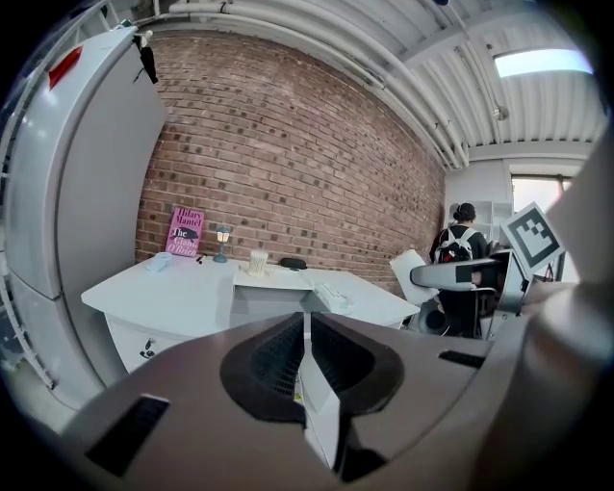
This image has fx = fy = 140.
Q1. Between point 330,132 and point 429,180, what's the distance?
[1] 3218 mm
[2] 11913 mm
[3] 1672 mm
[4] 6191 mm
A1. [3] 1672 mm

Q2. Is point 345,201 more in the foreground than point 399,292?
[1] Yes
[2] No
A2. [1] Yes

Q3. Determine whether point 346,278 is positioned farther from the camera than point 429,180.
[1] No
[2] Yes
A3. [1] No

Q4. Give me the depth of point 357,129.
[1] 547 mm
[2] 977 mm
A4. [2] 977 mm

